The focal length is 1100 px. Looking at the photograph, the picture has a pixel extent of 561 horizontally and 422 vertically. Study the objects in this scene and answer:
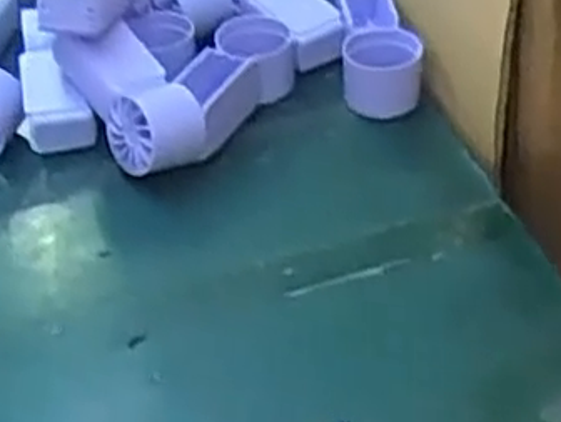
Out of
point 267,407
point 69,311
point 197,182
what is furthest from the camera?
point 197,182

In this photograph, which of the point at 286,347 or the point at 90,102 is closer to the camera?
the point at 286,347

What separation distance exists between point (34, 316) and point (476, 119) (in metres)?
0.23

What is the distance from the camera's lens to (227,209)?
52.9cm

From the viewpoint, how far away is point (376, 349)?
44.8 cm

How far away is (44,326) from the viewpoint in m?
0.47

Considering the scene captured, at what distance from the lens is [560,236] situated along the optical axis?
59.1 cm

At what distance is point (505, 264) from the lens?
1.560 ft

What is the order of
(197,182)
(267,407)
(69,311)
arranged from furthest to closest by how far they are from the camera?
1. (197,182)
2. (69,311)
3. (267,407)

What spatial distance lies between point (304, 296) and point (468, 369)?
0.08 m

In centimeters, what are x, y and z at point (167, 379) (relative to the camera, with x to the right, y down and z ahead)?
(-4.6, 6.8, 44.7)

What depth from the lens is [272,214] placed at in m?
0.52

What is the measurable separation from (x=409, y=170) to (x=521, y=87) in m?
0.07

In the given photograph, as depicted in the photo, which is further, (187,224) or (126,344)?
(187,224)

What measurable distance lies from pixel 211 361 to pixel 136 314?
43 mm

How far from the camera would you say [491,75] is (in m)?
0.53

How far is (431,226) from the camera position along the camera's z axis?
50.9 centimetres

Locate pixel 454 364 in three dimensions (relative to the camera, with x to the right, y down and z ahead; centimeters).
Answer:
(7.0, 6.1, 43.8)

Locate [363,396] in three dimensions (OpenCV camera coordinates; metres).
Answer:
(0.032, 0.072, 0.428)

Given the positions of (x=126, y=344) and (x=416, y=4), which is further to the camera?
(x=416, y=4)

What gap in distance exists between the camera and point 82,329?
1.542 feet

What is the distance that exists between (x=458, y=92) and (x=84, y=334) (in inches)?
8.98

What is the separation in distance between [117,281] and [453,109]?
20.0cm
